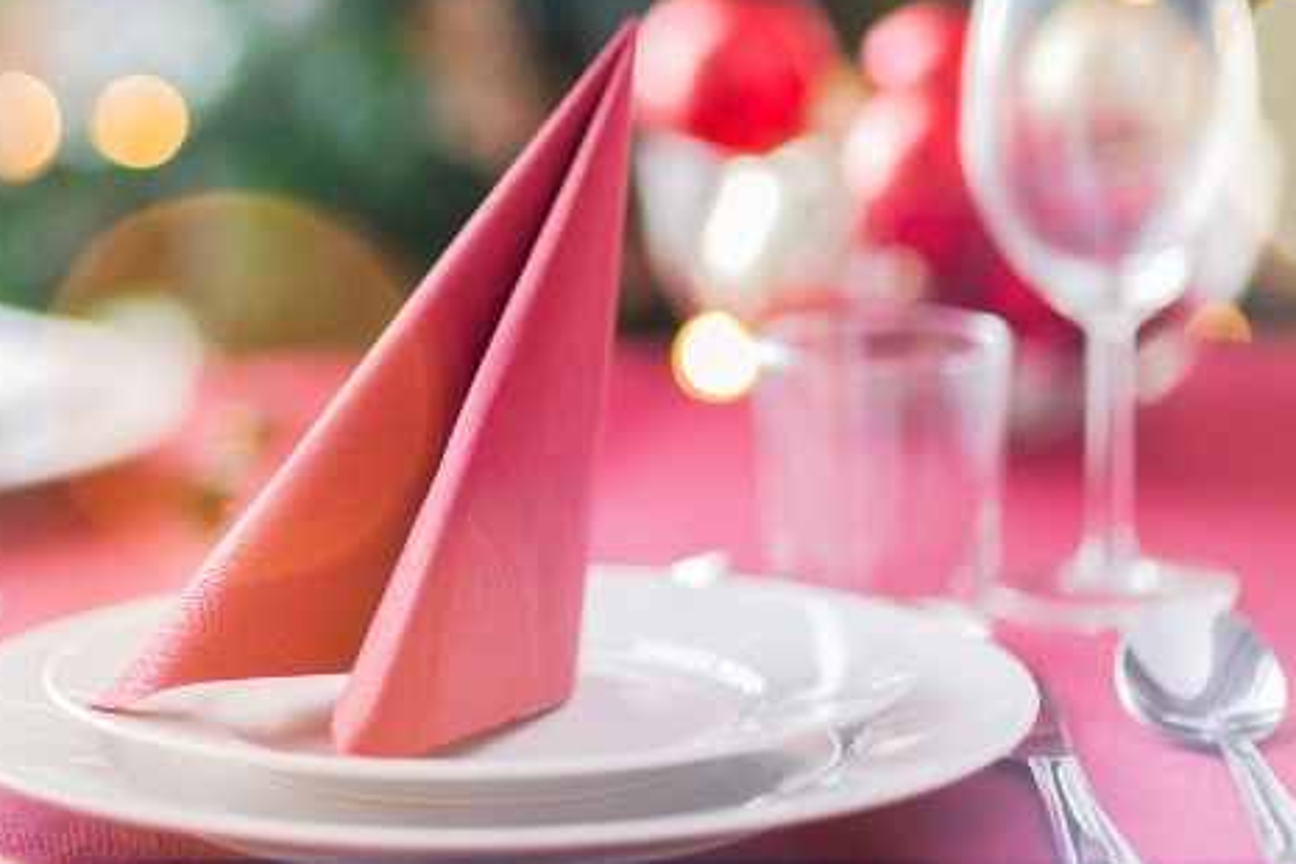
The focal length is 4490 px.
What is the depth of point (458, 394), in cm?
110.1
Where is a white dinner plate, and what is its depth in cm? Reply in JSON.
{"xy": [542, 834], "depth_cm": 98.5}
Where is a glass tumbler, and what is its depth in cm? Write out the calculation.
Location: (884, 450)
Opposite edges: (873, 310), (896, 597)
Apparent size = √((896 − 873)² + (597 − 310)²) = 288 px
Physical size ≈ 8.6 cm
Depth = focal length × physical size / apparent size = 4490 × 8.6 / 288 = 134.1 cm
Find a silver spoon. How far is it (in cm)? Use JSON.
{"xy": [1224, 717], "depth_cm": 113.8}
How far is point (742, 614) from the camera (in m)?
1.175
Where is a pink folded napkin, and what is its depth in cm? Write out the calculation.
Location: (444, 475)
Opposite edges: (333, 737), (634, 40)
Apparent size = √((634 − 333)² + (737 − 40)²) = 759 px
Physical size ≈ 18.3 cm
Depth = focal length × physical size / apparent size = 4490 × 18.3 / 759 = 108.3 cm
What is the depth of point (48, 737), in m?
1.081
